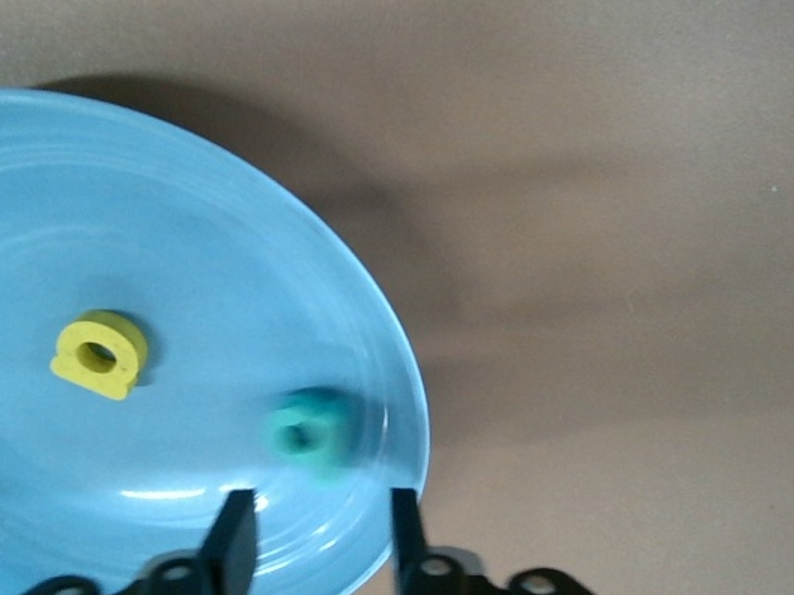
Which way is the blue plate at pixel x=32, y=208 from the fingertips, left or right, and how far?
Left by 0.077 m

